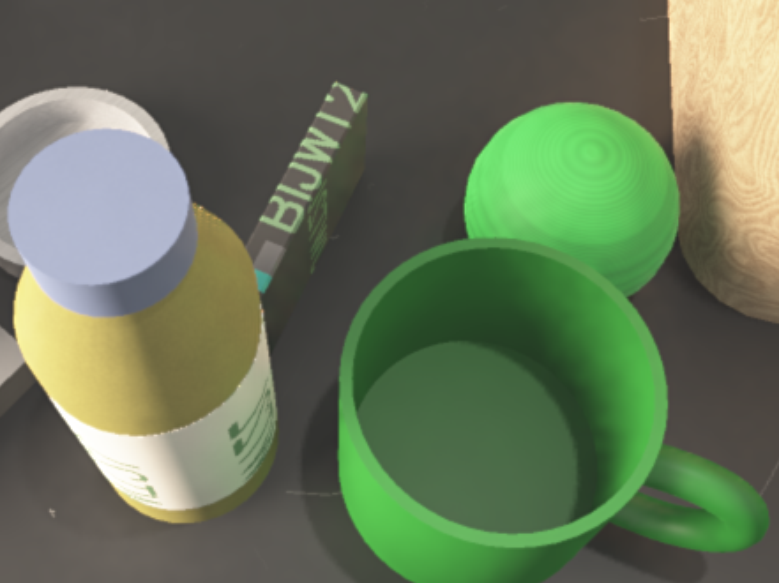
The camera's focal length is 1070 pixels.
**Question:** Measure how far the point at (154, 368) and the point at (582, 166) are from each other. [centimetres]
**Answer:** around 12.4 centimeters

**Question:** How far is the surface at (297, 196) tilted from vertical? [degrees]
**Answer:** around 89°

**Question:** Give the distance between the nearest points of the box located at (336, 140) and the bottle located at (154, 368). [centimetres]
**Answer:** around 0.3 centimeters

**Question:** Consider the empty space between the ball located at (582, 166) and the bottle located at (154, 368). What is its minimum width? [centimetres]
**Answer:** around 6.4 centimeters

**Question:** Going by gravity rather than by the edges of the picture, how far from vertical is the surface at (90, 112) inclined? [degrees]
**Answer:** around 3°

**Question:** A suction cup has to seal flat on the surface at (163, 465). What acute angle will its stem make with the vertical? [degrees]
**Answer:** around 90°

